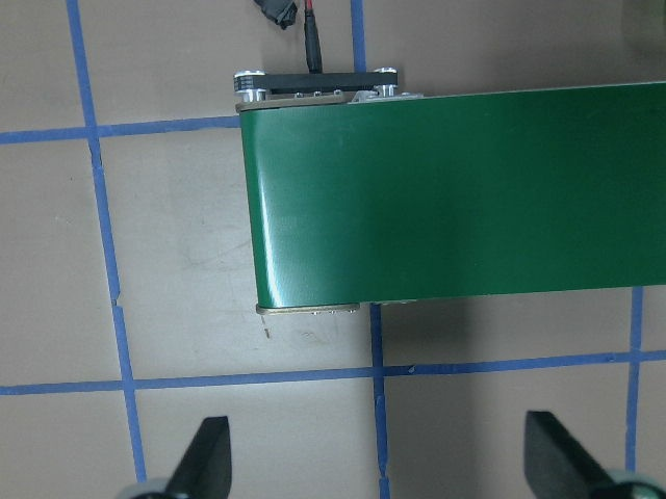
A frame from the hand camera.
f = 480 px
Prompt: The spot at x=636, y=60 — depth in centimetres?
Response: That's 40.4 cm.

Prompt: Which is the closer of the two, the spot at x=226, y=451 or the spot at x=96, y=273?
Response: That's the spot at x=226, y=451.

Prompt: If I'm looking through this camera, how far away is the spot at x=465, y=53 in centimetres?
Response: Its depth is about 40.6 cm.

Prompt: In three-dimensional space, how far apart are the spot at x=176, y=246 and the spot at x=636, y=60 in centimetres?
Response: It's about 42.9 cm.

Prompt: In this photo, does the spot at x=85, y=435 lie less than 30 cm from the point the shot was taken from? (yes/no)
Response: no

